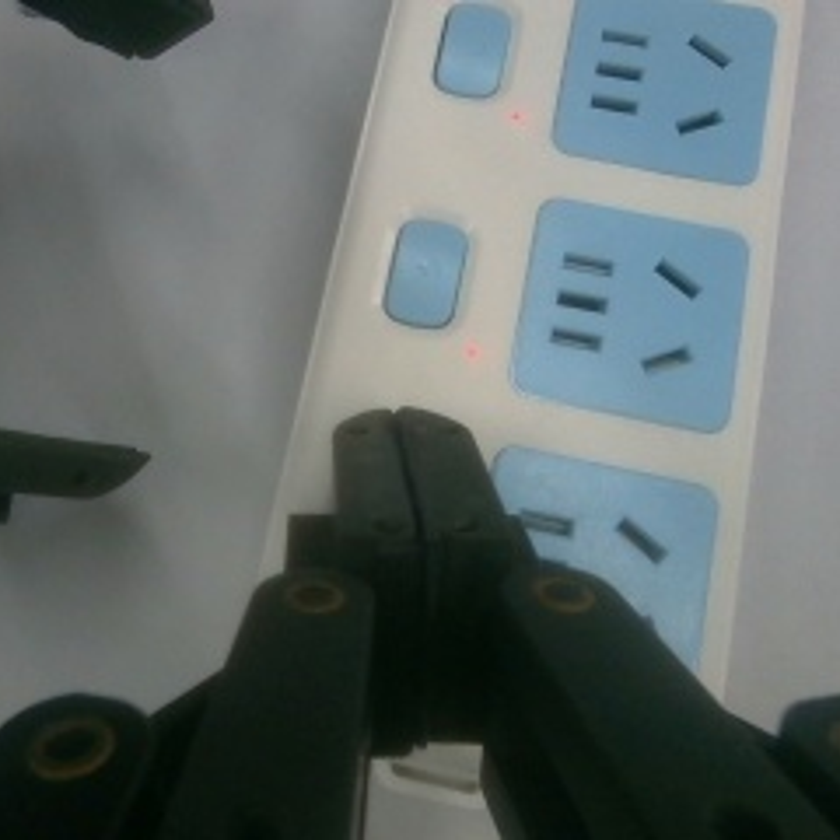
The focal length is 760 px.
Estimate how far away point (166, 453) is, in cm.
15.0
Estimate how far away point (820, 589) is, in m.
0.141
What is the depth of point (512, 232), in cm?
12.5
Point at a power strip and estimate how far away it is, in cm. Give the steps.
Pixel: (547, 295)
Opposite edges: (327, 290), (764, 347)
Span in pixels = √((764 - 327)² + (347 - 290)²) = 441 px
Real span ≈ 7.0 cm
Distance = focal length × real span / span in pixels = 760 × 7.0 / 441 = 12.1 cm
